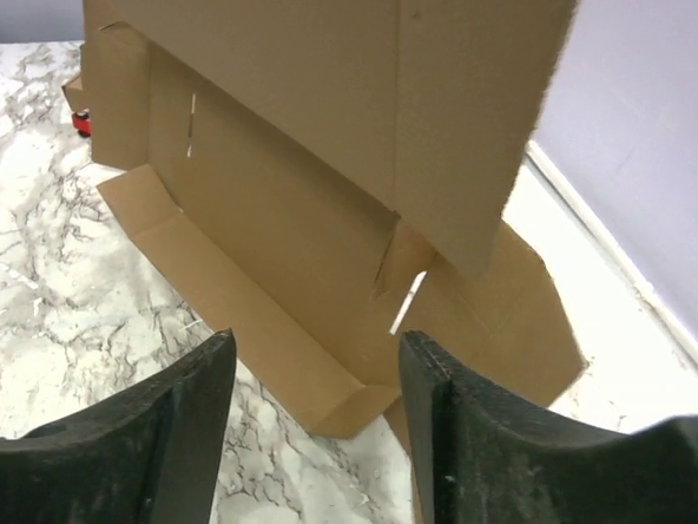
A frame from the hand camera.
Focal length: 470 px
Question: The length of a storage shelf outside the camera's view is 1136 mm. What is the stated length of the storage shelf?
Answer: 1136 mm

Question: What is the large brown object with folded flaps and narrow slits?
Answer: It is a piece of folded cardboard, resembling an open carton.

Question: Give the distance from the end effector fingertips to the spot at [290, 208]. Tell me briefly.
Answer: About 20 centimetres straight-line.

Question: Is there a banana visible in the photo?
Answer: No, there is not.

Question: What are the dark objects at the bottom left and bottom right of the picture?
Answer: Gripper fingers

